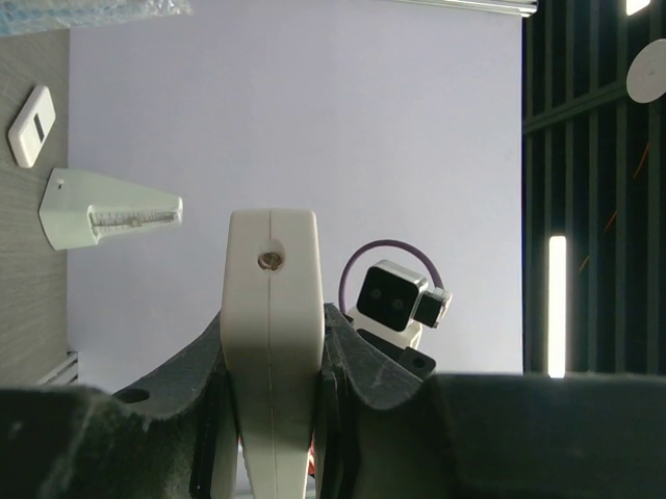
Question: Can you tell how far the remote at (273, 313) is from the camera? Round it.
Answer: That's 0.09 metres.

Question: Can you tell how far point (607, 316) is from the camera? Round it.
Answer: That's 2.31 metres.

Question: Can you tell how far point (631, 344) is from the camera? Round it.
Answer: That's 2.20 metres.

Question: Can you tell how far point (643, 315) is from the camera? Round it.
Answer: That's 2.21 metres.

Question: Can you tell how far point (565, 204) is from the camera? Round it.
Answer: That's 2.56 metres.

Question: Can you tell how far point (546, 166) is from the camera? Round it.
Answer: That's 2.63 metres.

